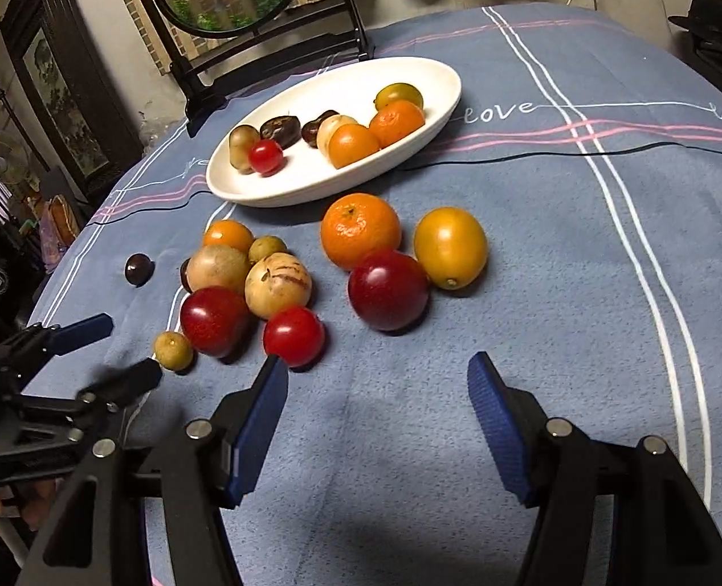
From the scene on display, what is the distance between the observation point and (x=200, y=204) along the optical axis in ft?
1.073

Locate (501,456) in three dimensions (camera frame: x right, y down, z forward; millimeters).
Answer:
(37, 44, 81)

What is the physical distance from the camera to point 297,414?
0.524ft

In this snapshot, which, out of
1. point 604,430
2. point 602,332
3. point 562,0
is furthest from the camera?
point 562,0

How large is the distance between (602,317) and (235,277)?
7.94 inches

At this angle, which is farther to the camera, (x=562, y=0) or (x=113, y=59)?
(x=113, y=59)

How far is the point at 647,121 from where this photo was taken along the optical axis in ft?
0.585

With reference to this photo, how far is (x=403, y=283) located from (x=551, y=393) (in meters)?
0.080

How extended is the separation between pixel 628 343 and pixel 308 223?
8.51 inches

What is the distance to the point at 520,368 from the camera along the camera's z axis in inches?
5.37

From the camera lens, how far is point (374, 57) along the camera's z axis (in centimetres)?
45.4

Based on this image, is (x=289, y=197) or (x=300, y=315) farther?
(x=289, y=197)

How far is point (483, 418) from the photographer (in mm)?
99

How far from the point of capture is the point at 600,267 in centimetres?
14.8

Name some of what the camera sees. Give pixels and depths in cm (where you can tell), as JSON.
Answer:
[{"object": "dark plum", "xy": [184, 275]}, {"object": "tan fruit", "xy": [217, 269], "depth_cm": 20.1}]

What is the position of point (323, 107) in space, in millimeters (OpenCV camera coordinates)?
(-45, -211, 360)

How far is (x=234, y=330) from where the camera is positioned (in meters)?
0.182
